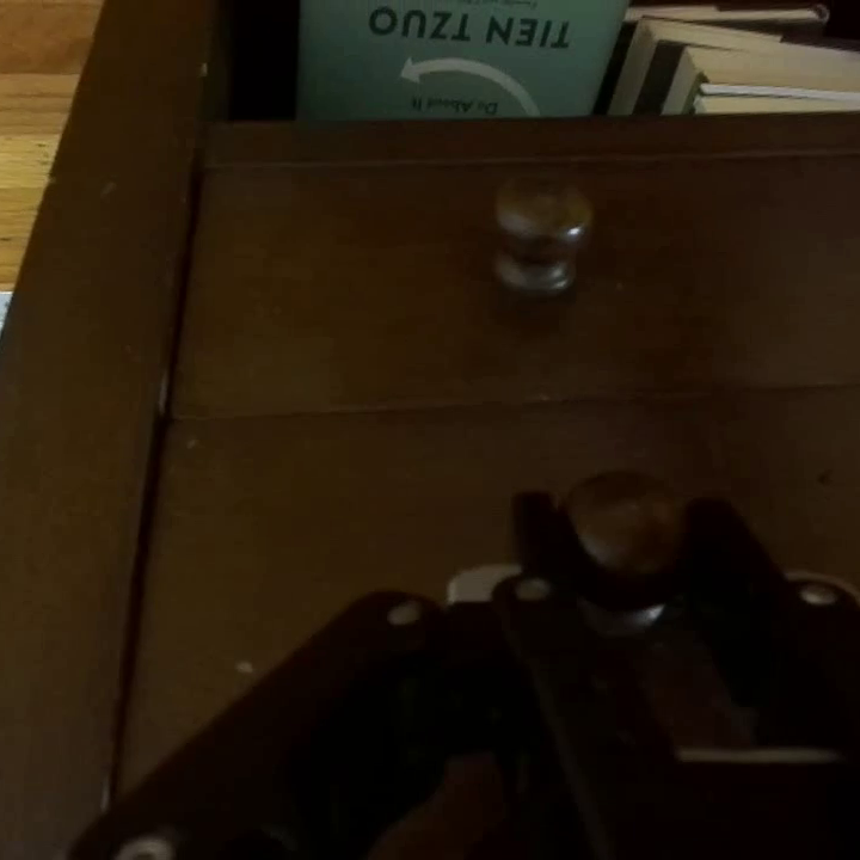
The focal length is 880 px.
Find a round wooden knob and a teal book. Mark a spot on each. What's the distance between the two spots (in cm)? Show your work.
Round wooden knob: pixel (542, 207), depth ≈ 22.6 cm
Teal book: pixel (415, 57), depth ≈ 44.7 cm
Difference in the image plane ≈ 14.0 cm
Depth difference = 44.7 - 22.6 = 22.1 cm
Straight-line distance = sqrt(difference in the image plane^2 + depth difference^2) = sqrt(14.0^2 + 22.1^2) = 26.2 cm
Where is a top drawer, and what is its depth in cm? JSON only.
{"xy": [829, 266], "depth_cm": 24.9}
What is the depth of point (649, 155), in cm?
28.0
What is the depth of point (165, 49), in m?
0.30
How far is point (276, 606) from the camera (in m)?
0.17
